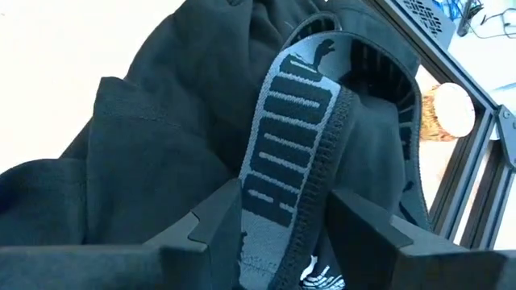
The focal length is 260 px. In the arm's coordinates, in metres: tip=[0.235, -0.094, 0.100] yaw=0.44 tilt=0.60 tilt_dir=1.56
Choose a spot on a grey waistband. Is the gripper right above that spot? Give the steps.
Grey waistband: pixel (287, 138)
Going straight down, the gripper lands at: (284, 190)
Error right in the picture: about -0.005 m
Error up in the picture: about 0.019 m
Picture right, in the arm's axes = (cos(yaw), sin(yaw)) = (cos(0.44), sin(0.44)) = (0.905, 0.426)
Picture up, in the arm's axes = (-sin(yaw), cos(yaw)) = (-0.426, 0.905)
Move = error right * picture right + error up * picture up = -0.005 * (0.905, 0.426) + 0.019 * (-0.426, 0.905) = (-0.013, 0.015) m
Goal = tip + move = (0.235, -0.094) + (-0.013, 0.015) = (0.222, -0.079) m
Length of the move = sqrt((-0.013)^2 + 0.015^2) = 0.01985 m
Lined up (within 0.02 m)? 0.01985 < 0.02, so yes
